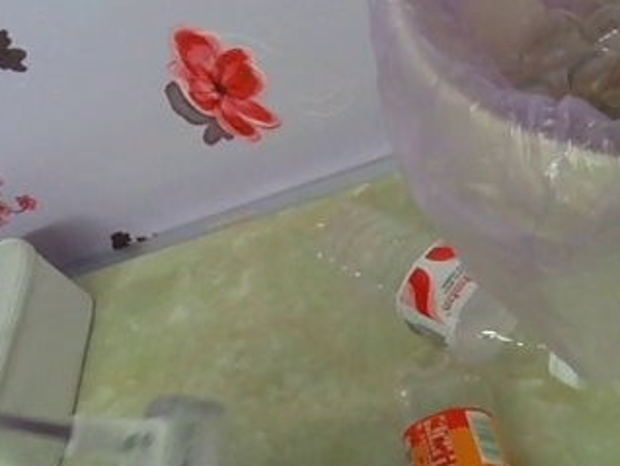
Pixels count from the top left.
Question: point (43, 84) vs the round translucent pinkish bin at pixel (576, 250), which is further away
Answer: point (43, 84)

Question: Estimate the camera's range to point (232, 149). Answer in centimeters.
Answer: It's 68.7 centimeters away.

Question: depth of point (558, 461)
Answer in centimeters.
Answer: Point (558, 461) sits about 42.8 centimeters away.

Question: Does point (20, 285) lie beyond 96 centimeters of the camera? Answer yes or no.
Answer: No.

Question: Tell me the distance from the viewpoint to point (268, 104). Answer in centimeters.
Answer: Estimated at 64.5 centimeters.

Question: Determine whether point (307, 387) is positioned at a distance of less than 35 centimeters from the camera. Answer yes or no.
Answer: No.

